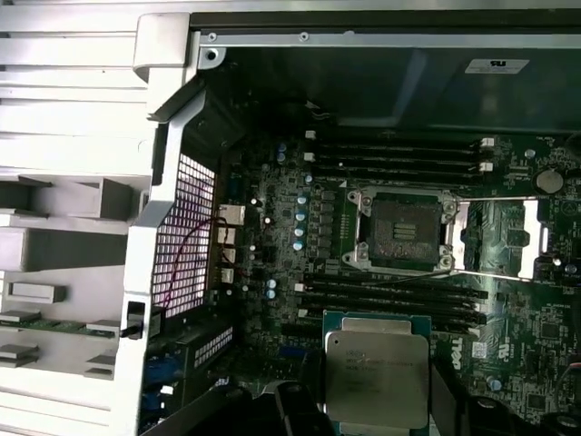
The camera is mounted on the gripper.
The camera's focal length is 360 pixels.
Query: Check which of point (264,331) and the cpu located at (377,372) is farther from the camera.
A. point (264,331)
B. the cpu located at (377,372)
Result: A
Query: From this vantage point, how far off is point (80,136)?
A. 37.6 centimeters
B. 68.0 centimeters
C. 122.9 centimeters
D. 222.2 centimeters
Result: A
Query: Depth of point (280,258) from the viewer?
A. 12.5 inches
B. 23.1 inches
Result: A
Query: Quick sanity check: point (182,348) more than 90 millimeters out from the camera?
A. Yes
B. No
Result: A
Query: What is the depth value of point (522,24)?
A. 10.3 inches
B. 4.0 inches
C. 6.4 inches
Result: C
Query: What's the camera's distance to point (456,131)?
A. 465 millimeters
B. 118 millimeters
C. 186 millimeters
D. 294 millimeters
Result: D
